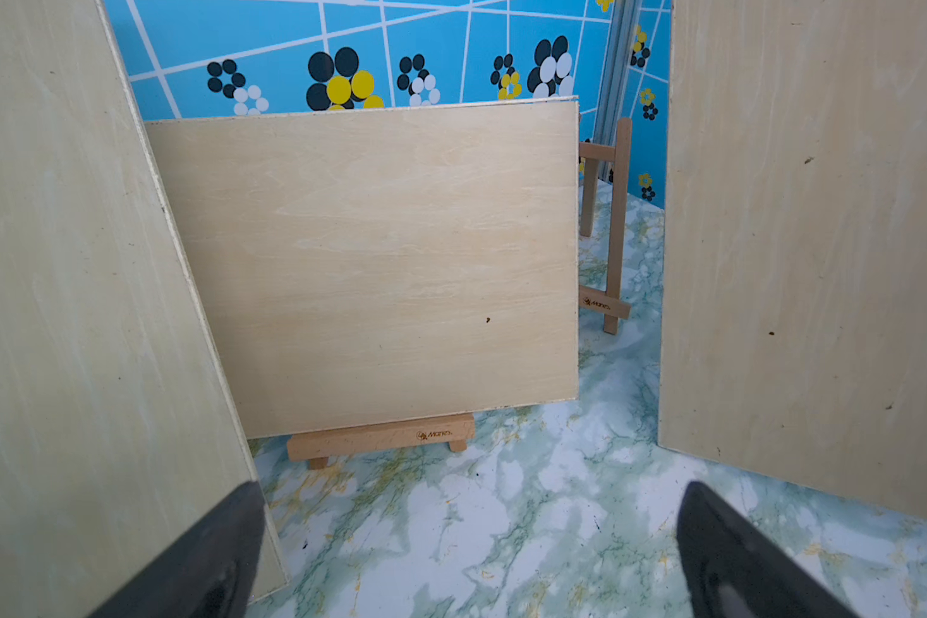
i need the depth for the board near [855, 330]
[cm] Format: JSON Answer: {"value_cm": 33.4}
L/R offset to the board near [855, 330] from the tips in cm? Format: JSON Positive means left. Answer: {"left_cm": -31.1}
